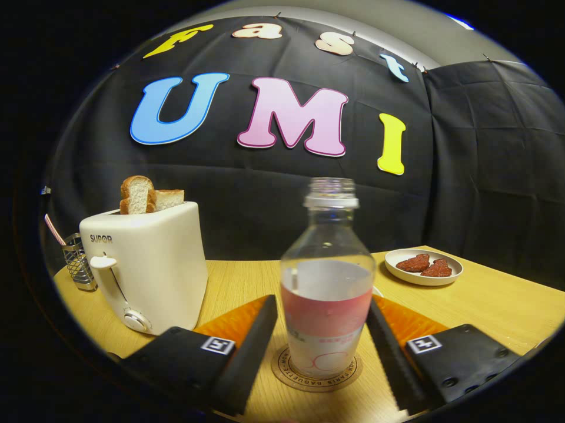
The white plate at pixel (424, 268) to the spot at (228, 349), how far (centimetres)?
45 cm
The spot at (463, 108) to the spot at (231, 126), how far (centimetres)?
120 cm
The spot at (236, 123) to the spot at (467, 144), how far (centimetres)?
106 cm
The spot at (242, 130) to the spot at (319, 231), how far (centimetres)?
48 cm
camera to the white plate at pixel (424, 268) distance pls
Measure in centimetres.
34 cm
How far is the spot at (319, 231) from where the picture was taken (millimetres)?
106 mm
